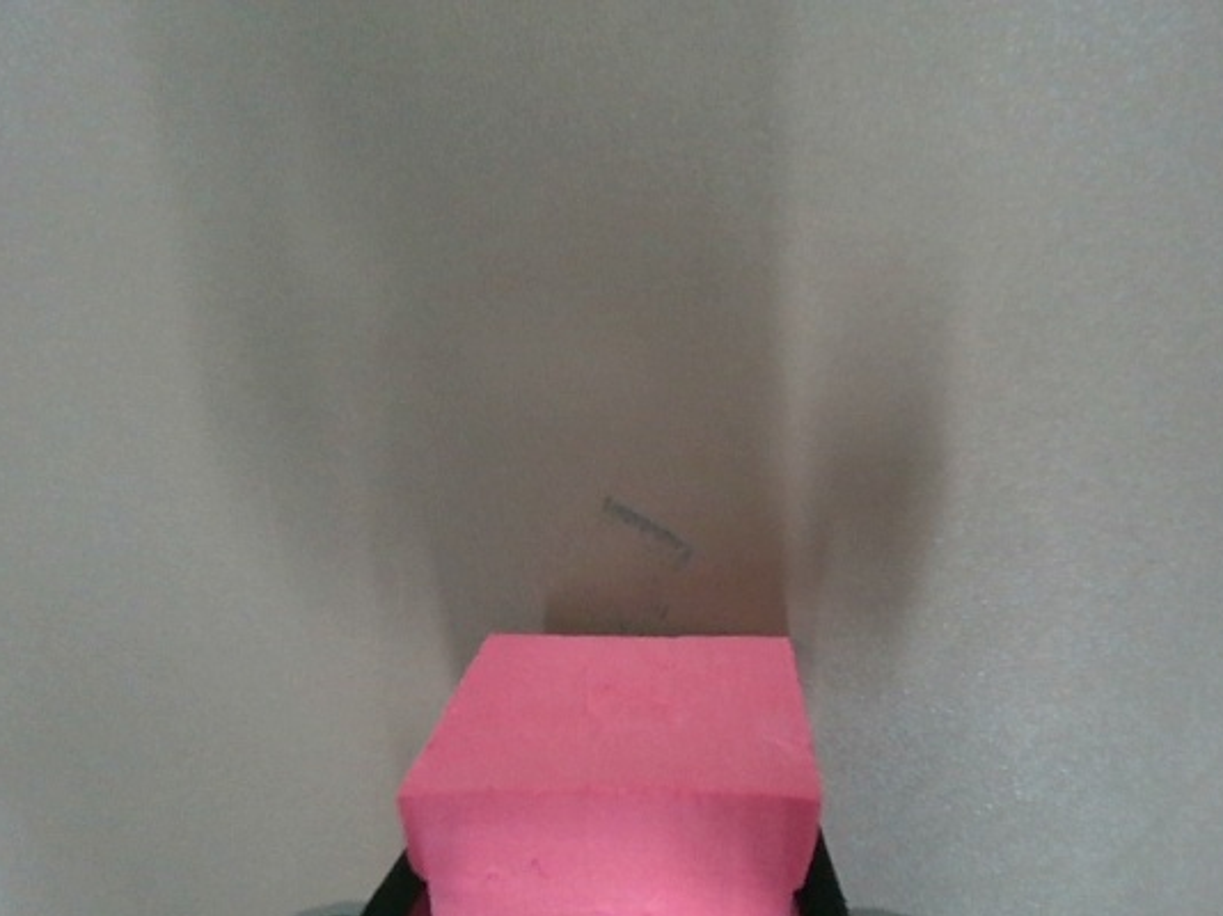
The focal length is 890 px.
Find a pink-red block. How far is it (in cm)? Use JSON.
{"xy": [610, 800], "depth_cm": 12.4}
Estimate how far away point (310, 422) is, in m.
0.182
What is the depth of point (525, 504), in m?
0.180
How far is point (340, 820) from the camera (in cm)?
20.9
